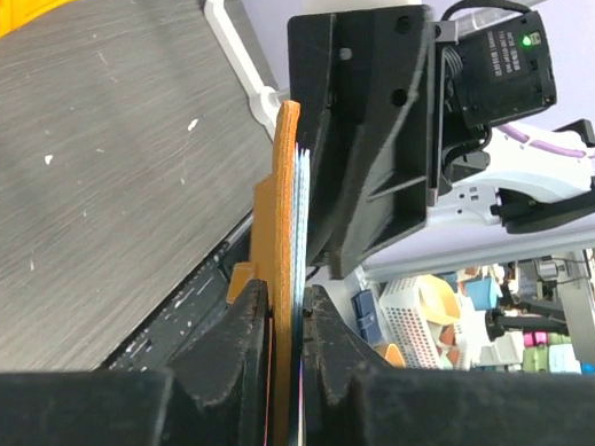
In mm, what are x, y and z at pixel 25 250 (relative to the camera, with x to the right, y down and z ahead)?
(-241, 24, 431)

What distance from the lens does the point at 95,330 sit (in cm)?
47.5

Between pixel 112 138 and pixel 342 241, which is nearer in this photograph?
pixel 342 241

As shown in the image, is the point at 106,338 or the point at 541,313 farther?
the point at 541,313

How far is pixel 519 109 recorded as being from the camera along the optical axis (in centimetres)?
28.7

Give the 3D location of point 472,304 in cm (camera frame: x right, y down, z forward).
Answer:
(55.8, 26.0, 158.5)

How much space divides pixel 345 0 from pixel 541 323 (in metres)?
1.484

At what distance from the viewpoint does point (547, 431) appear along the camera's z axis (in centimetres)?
3.1

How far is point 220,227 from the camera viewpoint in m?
0.676

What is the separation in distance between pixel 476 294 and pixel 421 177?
1.463m

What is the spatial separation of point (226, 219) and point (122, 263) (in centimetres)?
19.6

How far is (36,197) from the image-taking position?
450mm

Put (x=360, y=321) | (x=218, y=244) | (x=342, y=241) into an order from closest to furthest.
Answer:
(x=342, y=241) < (x=218, y=244) < (x=360, y=321)

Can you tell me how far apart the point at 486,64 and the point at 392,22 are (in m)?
0.097

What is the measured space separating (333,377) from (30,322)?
1.396 ft

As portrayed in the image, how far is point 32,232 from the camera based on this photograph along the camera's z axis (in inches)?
17.34

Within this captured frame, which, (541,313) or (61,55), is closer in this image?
(61,55)

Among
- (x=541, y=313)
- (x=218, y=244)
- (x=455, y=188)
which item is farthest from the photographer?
(x=541, y=313)

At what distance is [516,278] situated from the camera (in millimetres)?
1455

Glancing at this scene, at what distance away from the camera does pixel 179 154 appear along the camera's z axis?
0.633 m

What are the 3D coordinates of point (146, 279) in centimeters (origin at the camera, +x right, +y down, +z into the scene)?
(-16.7, 6.2, 54.3)

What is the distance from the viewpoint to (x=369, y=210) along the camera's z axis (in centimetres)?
20.6

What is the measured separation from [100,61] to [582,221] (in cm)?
79.9
